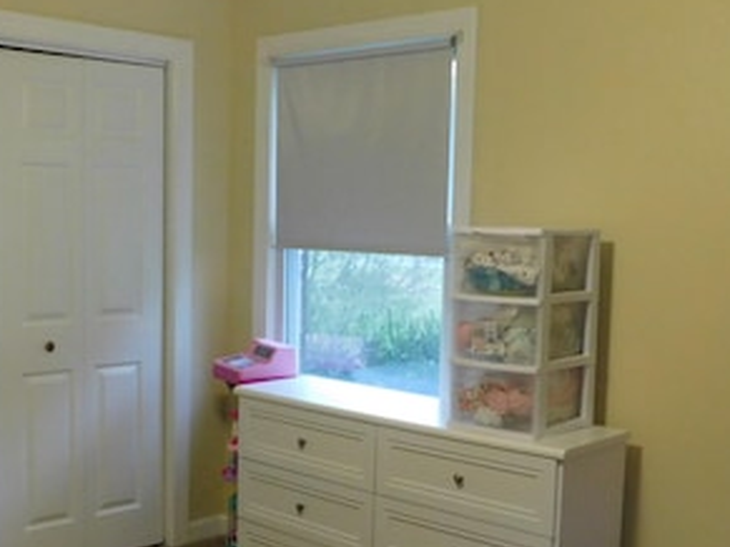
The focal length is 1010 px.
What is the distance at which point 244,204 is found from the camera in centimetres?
432

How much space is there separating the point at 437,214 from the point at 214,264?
1142mm

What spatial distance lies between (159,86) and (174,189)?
0.42 m

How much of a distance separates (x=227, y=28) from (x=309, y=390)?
166 centimetres

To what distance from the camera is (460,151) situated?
11.8 feet

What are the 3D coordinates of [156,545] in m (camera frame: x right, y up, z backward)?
(-0.89, -1.17, -4.21)

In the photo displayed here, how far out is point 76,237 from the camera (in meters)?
3.87

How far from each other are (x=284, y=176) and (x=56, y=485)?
155cm

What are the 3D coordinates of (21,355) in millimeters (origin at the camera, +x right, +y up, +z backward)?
(-1303, -309, -3723)

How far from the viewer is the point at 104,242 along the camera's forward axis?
3.96 m

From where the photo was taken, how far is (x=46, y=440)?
3.82 m

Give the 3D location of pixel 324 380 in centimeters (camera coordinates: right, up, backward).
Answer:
(-16, -43, -399)

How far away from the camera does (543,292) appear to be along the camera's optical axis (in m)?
2.99

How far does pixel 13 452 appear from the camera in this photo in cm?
372

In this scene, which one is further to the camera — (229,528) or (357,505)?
(229,528)

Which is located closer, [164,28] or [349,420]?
[349,420]

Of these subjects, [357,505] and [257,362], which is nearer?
[357,505]

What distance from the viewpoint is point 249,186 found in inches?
169

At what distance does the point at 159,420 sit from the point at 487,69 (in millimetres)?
1960

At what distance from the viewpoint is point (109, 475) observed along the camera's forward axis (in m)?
4.04

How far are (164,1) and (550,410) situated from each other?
2286 mm
